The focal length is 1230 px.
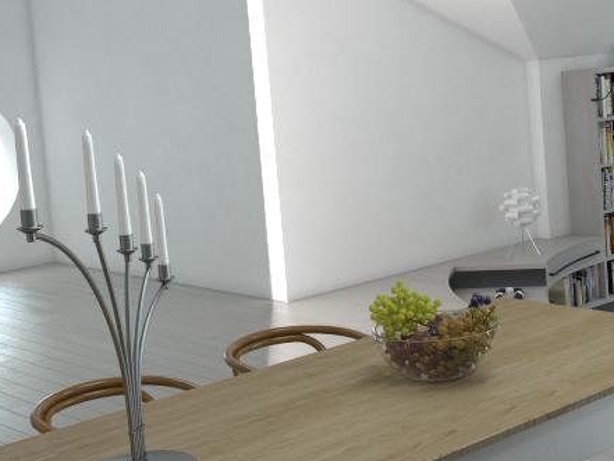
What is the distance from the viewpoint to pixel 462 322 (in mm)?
3364

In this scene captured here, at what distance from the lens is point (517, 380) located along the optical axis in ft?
11.2

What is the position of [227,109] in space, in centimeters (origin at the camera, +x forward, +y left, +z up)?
(879, 56, 86)

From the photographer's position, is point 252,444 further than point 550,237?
No

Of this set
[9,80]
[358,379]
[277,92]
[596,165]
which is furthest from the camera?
[9,80]

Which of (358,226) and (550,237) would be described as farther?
(550,237)

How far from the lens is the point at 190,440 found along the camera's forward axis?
10.5 ft

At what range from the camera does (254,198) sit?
8708 mm

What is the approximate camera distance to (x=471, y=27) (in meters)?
9.40

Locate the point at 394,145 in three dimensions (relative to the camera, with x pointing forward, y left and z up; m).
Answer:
(9.11, -0.65, 0.63)

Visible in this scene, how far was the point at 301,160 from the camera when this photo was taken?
28.2 feet

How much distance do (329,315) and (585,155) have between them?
3.08 meters

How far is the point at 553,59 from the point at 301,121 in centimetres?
257

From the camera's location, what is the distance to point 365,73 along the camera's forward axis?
29.2 ft

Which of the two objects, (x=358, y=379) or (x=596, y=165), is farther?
(x=596, y=165)

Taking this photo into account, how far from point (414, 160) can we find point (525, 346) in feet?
18.2

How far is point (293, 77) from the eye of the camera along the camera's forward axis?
334 inches

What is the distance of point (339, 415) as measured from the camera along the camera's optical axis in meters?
3.27

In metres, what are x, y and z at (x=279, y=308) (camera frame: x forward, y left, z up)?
(8.41, 0.18, -0.52)

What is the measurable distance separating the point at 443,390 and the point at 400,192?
19.1ft

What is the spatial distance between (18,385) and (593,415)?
14.7ft

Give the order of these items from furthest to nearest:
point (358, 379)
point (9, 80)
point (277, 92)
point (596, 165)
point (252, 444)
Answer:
point (9, 80)
point (596, 165)
point (277, 92)
point (358, 379)
point (252, 444)

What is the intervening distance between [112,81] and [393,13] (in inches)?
95.0
